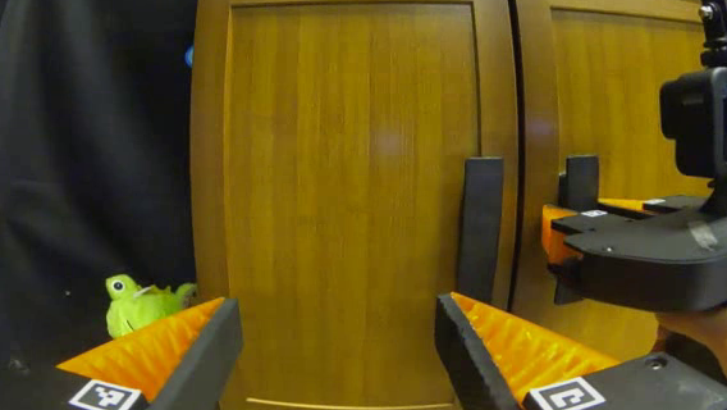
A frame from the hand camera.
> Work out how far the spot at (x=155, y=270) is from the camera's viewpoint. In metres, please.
0.813
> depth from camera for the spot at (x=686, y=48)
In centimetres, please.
29.7
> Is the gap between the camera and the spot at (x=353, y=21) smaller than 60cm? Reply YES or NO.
YES
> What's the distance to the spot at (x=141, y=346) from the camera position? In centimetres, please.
11.2
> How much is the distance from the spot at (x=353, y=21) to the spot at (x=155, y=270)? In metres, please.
0.759
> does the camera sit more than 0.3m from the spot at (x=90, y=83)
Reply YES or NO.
YES
